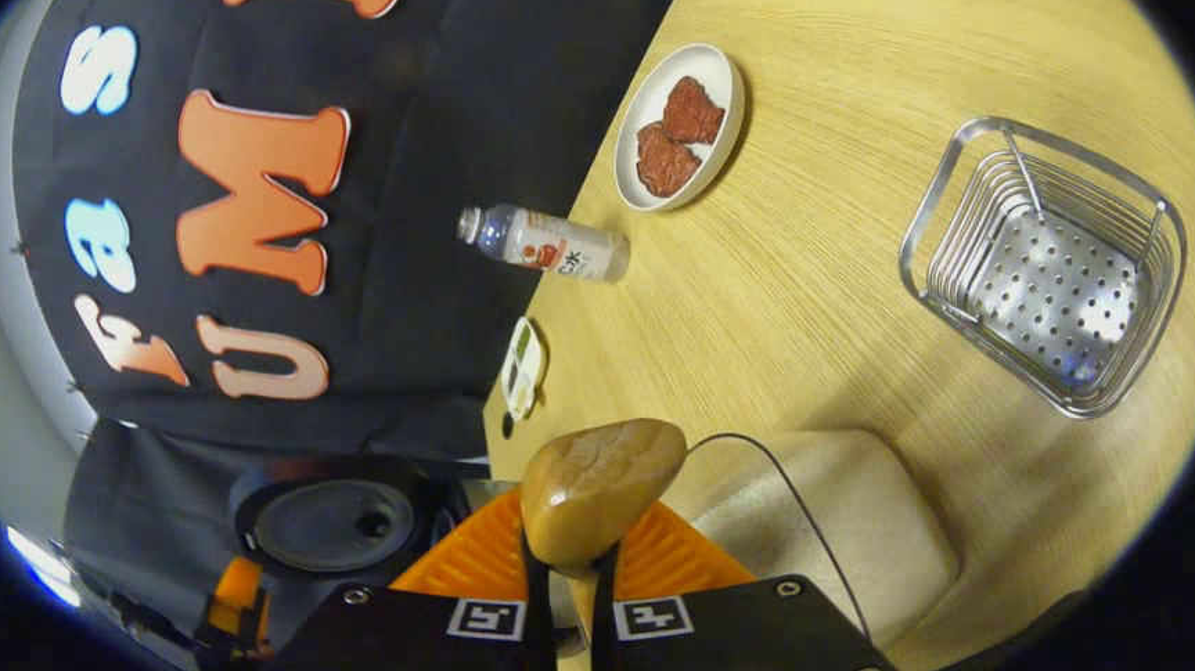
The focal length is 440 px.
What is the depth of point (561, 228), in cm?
47.3
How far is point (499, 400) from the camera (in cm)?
95.5
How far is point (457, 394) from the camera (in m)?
0.996
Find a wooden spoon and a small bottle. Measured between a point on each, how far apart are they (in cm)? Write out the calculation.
Wooden spoon: pixel (603, 487), depth ~ 8.5 cm
Small bottle: pixel (547, 244), depth ~ 46.6 cm
Difference in the image plane ~ 10.0 cm
Depth difference = 46.6 - 8.5 = 38.1 cm
Total distance = sqrt(difference in the image plane**2 + depth difference**2) = sqrt(10.0**2 + 38.1**2) = 39.4 cm
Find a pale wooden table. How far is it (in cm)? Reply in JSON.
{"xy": [827, 231], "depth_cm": 27.0}
